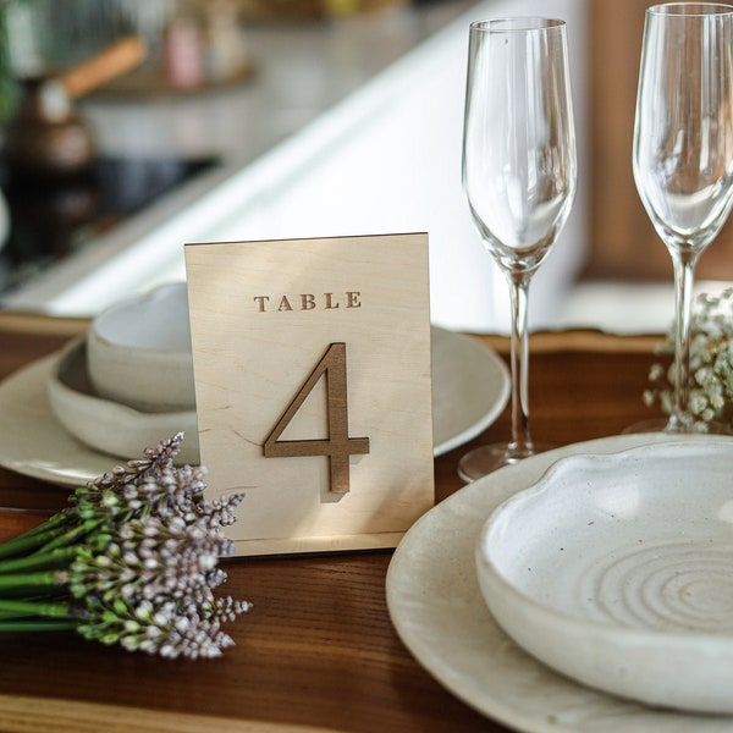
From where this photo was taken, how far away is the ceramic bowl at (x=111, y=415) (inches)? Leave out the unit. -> 37.1
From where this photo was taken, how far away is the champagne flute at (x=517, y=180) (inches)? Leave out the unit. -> 35.2
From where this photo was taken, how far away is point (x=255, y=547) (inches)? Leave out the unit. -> 34.7
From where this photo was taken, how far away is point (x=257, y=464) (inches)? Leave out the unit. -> 34.4
